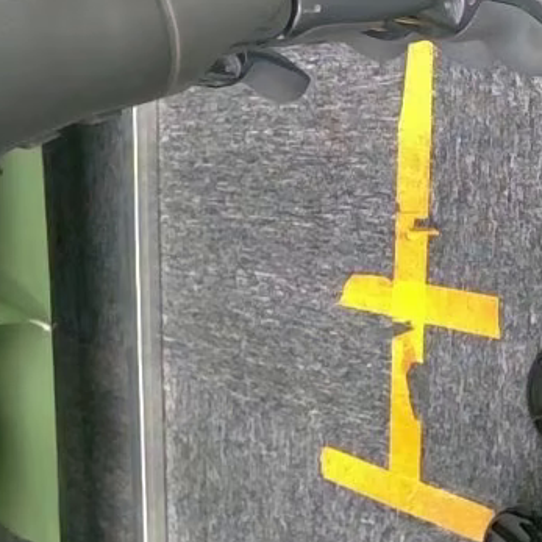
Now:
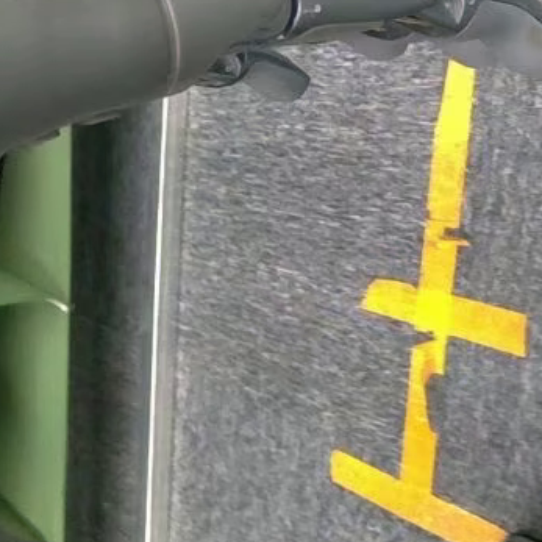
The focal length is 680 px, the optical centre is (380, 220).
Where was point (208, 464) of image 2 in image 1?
[201, 473]
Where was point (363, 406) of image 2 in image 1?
[348, 401]
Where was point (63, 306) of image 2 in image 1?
[45, 326]
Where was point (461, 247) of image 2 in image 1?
[431, 236]
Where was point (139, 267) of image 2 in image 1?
[120, 283]
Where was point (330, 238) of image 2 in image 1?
[305, 238]
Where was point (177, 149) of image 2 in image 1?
[149, 163]
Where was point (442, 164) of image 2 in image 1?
[408, 157]
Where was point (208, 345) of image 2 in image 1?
[193, 355]
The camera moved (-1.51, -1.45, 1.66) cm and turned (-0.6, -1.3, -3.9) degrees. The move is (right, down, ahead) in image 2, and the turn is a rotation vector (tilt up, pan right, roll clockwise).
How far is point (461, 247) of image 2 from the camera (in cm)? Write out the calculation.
Same point in image 1: (431, 236)
Lens distortion: small
Without the rotation = (431, 236) rotated by (0.6, 1.3, 3.9) degrees = (446, 233)
Shift in x = 446 - 461 = -15 px
Pixels from centre = 446 - 380 = 66 px
Depth = (focal length * move right - pixels from centre * move ahead) / shift = (680 * (-1.51) - 66 * 1.66) / (-15) = (-1026.8 - 109.56) / (-15) = -1136.36 / (-15) = 75.8 cm
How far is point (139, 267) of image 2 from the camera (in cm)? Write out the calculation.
Same point in image 1: (120, 283)
Lens distortion: small
Without the rotation = (120, 283) rotated by (0.6, 1.3, 3.9) degrees = (134, 258)
Shift in y = 258 - 267 = -9 px, too small to triangulate
Estimated depth ~ 118.6 cm
